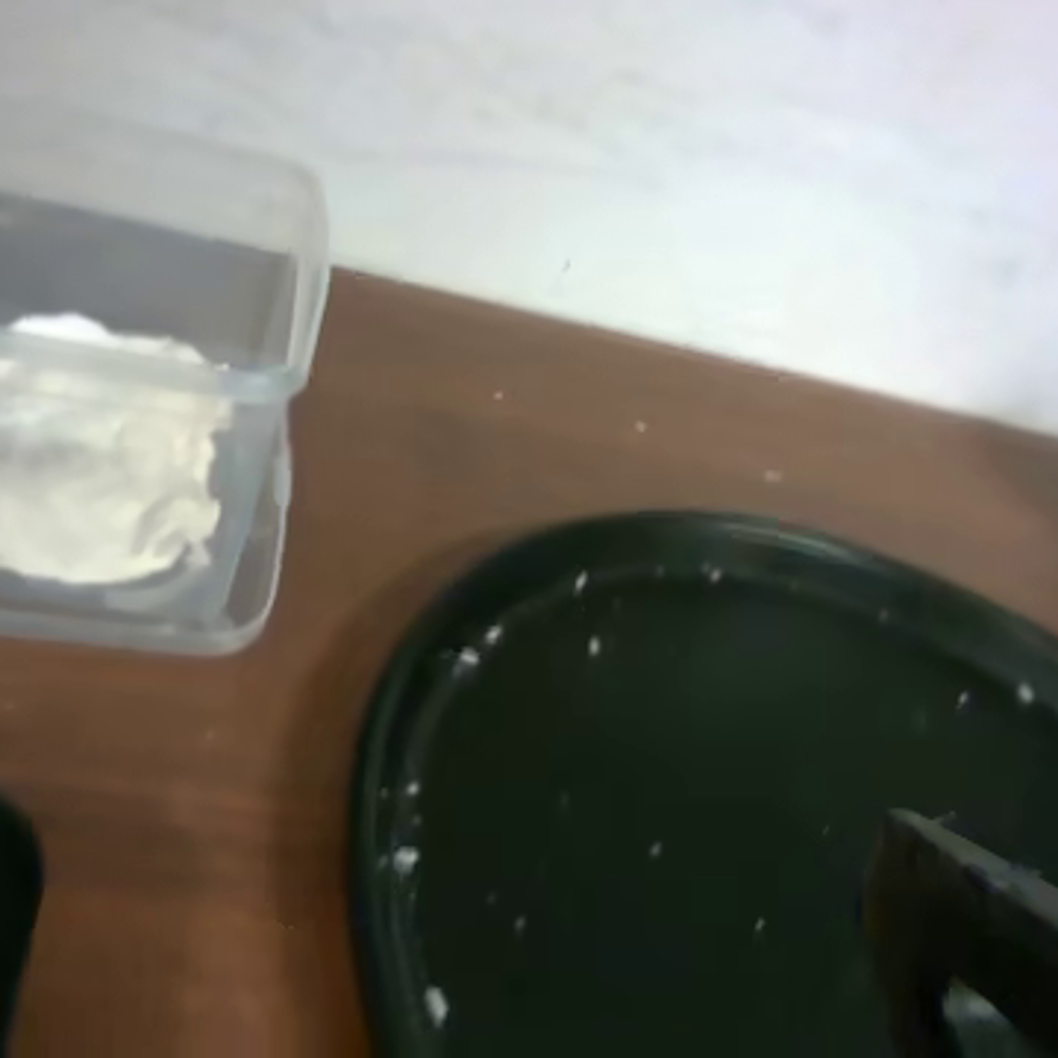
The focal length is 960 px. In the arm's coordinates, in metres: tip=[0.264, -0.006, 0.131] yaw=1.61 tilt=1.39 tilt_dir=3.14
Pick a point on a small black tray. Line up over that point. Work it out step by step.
Small black tray: at (692, 686)
Spot straight below the gripper: below the image
Gap right in the image ≈ 0.144 m
Gap up in the image ≈ 0.194 m
Image right, in the arm's axes = (cos(yaw), sin(yaw)) = (cos(1.61), sin(1.61)) = (-0.039, 0.999)
Image up, in the arm's axes = (-sin(yaw), cos(yaw)) = (-0.999, -0.039)
Move = gap right × image right + gap up × image up = 0.144 × (-0.039, 0.999) + 0.194 × (-0.999, -0.039) = (-0.199, 0.136) m
Target = tip + move = (0.264, -0.006) + (-0.199, 0.136) = (0.065, 0.130) m
Length of the move = √((-0.199)² + 0.136²) = 0.241 m
Lined up before moving (within 0.02 m)? 0.241 ≥ 0.02, so no
